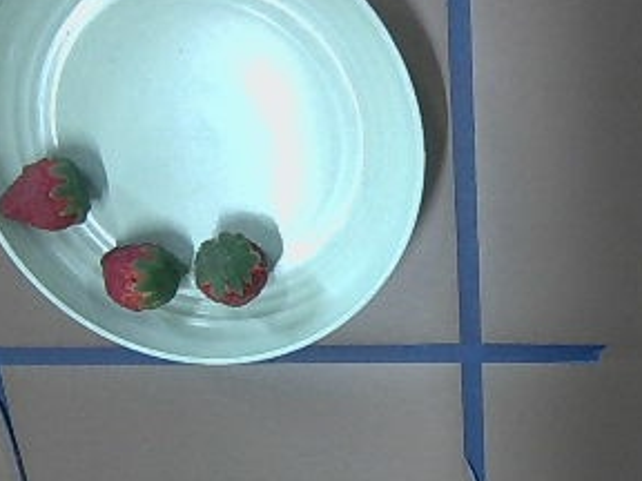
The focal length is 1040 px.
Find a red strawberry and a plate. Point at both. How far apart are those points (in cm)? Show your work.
Red strawberry: at (45, 197), depth ~ 44.1 cm
Plate: at (170, 45), depth ~ 43.7 cm
Difference across the image ~ 8.3 cm
Depth difference = 44.1 - 43.7 = 0.4 cm
Total distance = sqrt(difference across the image**2 + depth difference**2) = sqrt(8.3**2 + 0.4**2) = 8.3 cm
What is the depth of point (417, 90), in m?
0.445
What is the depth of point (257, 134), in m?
0.450
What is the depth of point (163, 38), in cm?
43.6
